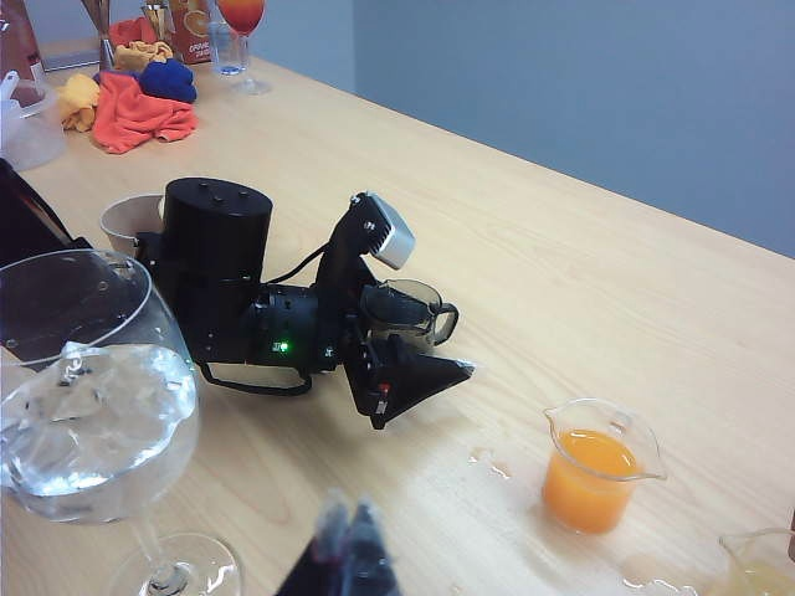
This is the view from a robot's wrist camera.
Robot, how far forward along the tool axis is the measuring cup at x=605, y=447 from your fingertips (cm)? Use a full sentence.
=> The measuring cup at x=605, y=447 lies ahead of the gripper tips, along the gripper axis, by 18.5cm.
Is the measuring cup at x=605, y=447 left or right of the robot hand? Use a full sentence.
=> To reach the measuring cup at x=605, y=447, the hand has to go right.
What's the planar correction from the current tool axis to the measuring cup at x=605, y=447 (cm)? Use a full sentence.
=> In the gripper frame, pointing the fingers straight at the measuring cup at x=605, y=447 calls for a shift of 12.6cm right and 17.5cm down.
